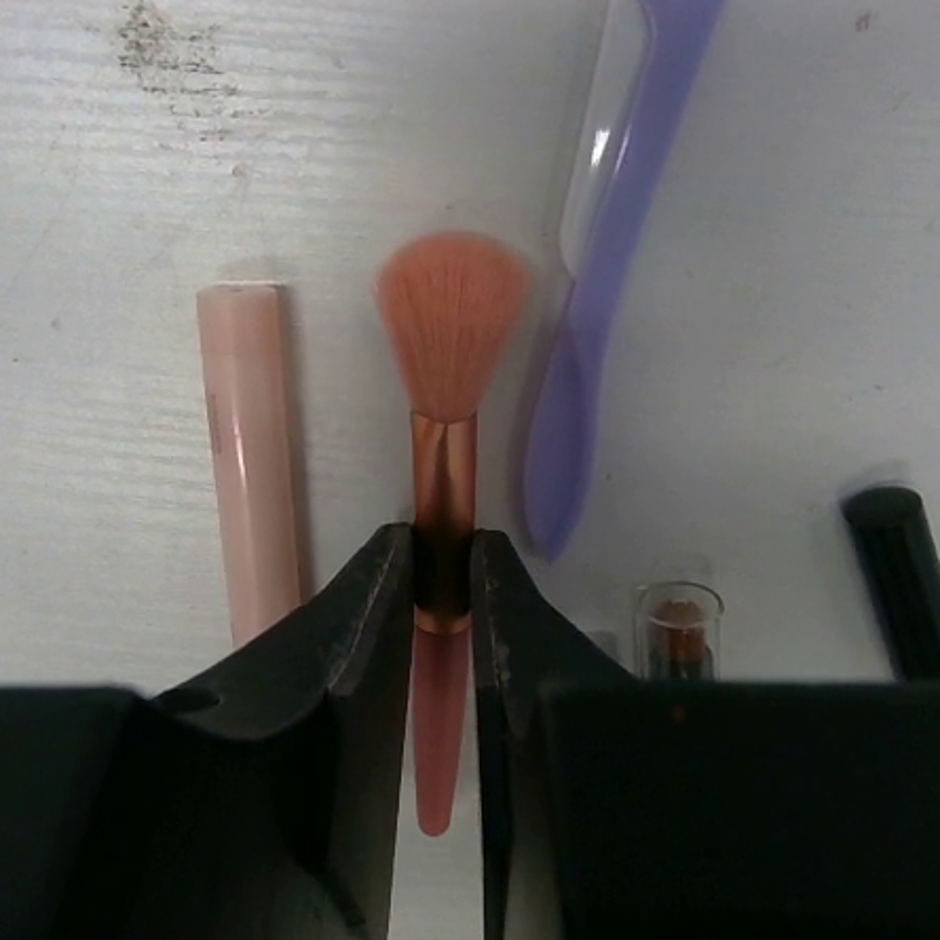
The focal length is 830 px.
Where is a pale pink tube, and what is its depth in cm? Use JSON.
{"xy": [237, 311], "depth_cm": 13.0}
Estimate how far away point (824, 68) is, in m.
0.126
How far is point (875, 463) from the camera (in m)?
0.149
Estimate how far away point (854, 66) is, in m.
0.126
